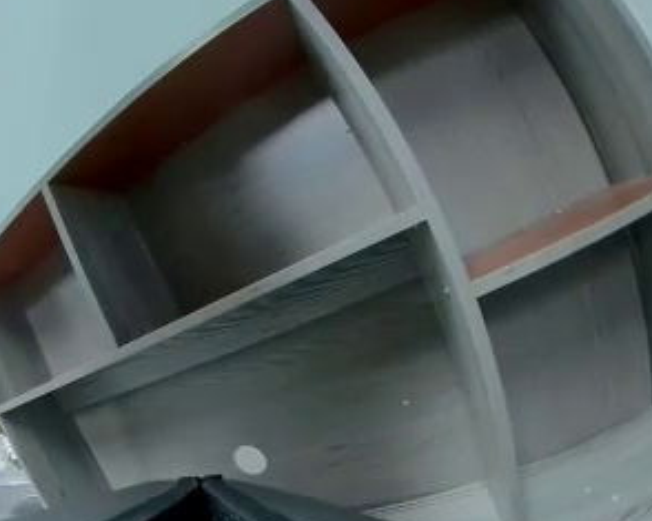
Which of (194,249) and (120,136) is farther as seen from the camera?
(194,249)

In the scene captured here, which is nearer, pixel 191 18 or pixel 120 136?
pixel 120 136

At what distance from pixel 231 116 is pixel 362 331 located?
29.8cm

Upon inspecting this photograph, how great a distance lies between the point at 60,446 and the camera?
0.38 metres

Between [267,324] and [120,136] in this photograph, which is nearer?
[120,136]

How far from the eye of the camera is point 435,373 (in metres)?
0.39

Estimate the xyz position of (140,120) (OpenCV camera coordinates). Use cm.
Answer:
(-18.0, -15.3, 30.1)

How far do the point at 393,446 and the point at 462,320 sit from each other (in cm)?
22.2

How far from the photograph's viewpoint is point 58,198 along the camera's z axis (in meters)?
0.28

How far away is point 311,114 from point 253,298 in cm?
23.3

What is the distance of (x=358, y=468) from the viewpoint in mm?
399

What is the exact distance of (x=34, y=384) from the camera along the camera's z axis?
0.39 metres

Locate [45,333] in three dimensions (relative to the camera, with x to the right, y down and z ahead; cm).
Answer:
(-47.7, 11.9, 42.9)

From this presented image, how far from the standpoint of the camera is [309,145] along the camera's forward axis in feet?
1.27

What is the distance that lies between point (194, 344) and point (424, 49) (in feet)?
1.49

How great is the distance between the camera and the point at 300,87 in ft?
1.25

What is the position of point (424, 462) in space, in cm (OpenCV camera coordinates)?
(13.8, 24.4, 39.2)

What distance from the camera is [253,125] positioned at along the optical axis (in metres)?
0.39

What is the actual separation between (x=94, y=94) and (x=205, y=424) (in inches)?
20.68

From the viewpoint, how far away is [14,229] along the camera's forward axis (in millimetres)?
305

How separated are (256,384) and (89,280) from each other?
0.801 ft
